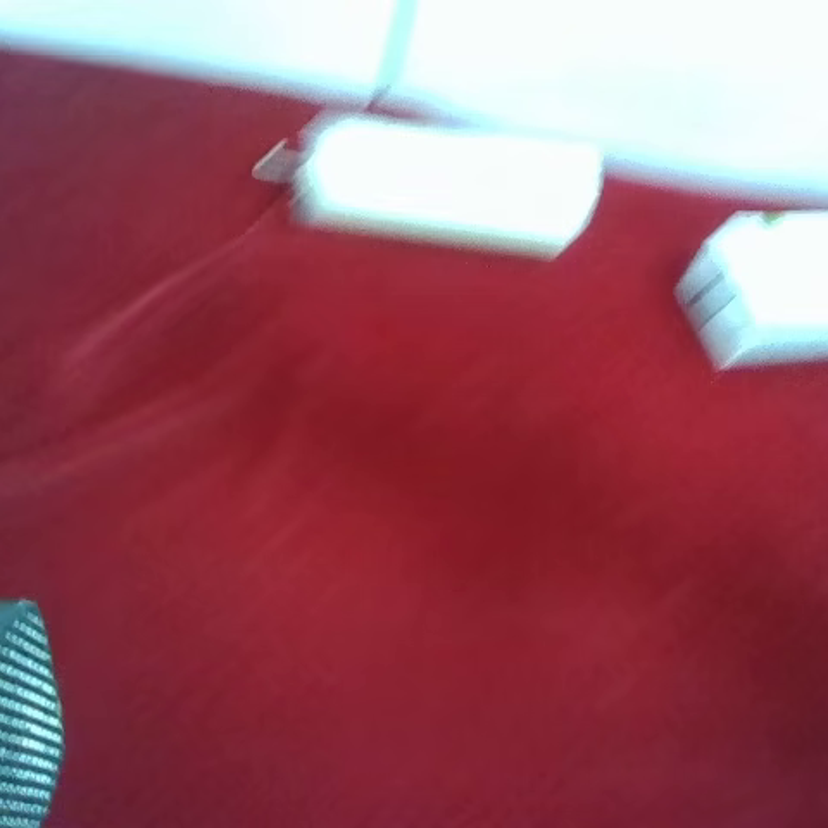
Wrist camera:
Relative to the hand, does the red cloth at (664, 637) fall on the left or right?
right
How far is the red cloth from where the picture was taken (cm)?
47.0 cm
